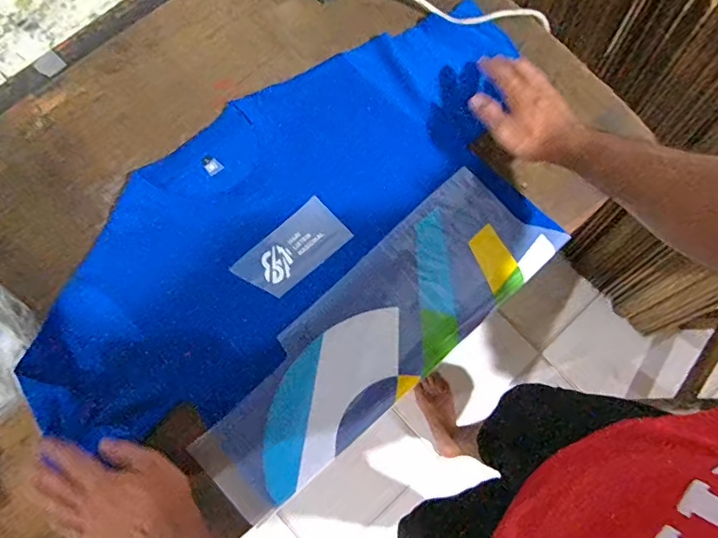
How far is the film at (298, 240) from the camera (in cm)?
59.9
